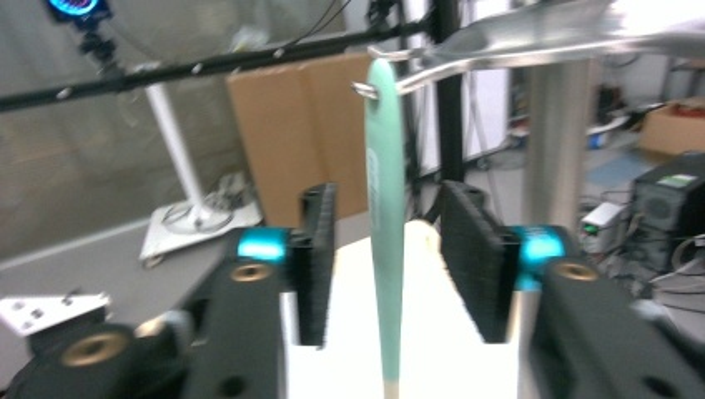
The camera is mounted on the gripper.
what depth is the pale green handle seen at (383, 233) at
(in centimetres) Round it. It's roughly 10 cm from the lens.
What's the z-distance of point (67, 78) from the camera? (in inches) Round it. Depth: 79 in.
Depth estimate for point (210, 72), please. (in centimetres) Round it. Around 107 cm.
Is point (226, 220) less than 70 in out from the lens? No
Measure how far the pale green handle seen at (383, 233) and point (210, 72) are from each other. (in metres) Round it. Looks like 1.12 m.
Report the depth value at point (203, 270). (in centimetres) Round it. Point (203, 270) sits about 187 cm away.
